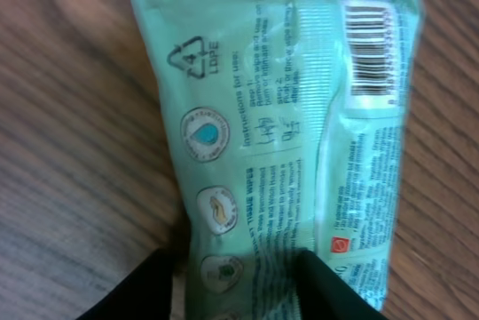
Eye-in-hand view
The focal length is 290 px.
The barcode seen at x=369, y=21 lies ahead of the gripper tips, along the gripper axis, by 1.8 cm.
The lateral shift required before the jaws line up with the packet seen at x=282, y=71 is 1.1 cm right.
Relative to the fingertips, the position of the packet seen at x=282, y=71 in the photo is higher.
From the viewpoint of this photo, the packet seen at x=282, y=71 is 7.5 cm away.
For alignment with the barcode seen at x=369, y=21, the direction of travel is right.
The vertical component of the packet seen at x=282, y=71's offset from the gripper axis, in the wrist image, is 6.1 cm up.
